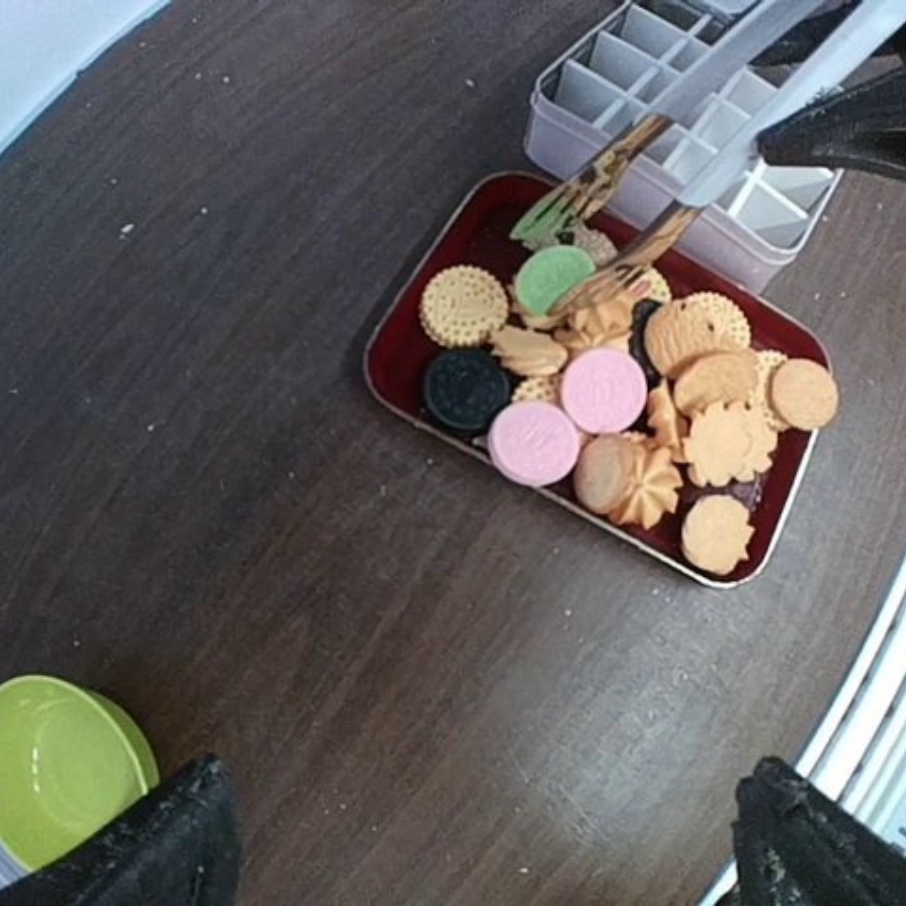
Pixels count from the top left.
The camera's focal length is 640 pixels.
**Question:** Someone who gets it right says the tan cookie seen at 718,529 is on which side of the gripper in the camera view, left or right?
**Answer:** Right.

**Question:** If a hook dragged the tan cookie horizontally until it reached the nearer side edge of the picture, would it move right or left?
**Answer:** Right.

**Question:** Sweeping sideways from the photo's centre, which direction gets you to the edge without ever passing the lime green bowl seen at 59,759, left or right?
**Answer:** Right.

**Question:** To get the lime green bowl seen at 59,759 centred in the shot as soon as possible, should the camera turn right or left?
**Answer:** Left.

